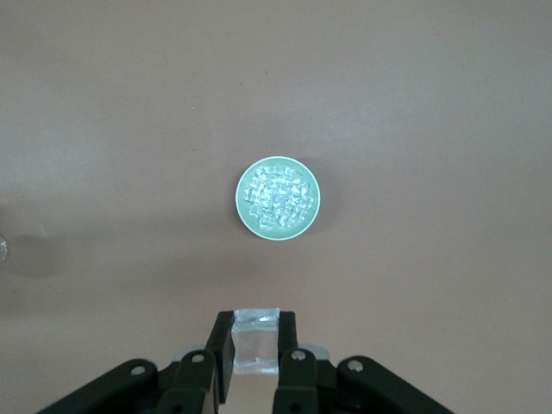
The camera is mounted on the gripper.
[request] Estimate depth: point column 256, row 398. Use centimeters. No need to be exact.
[reply] 64 cm.
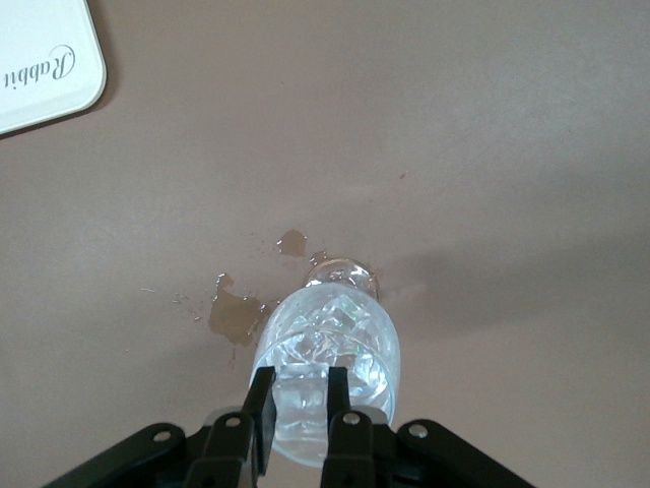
[request] Estimate depth: point column 511, row 284. Use centimeters. No need to be exact.
[reply] 35 cm.
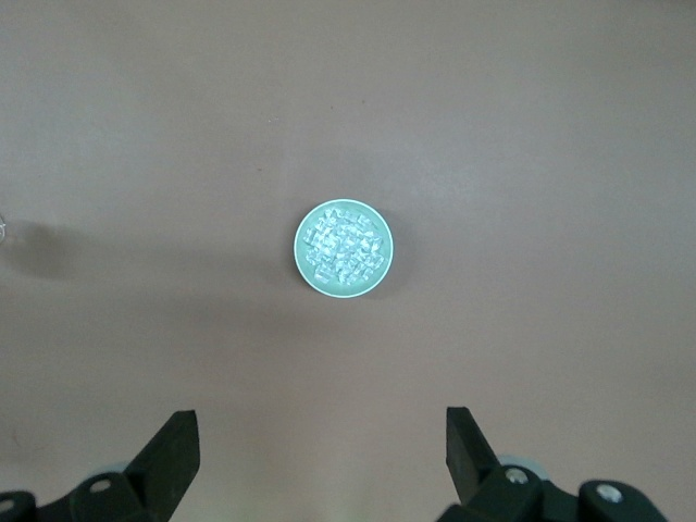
[request] Estimate depth: point column 315, row 400. Use centimeters. No need to be exact.
[reply] 65 cm.
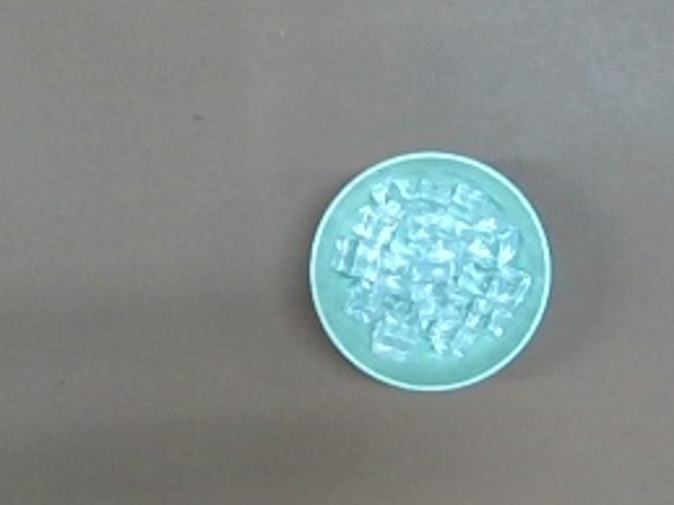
[request] Estimate depth: point column 238, row 469. Use centimeters. No need to be exact.
[reply] 64 cm.
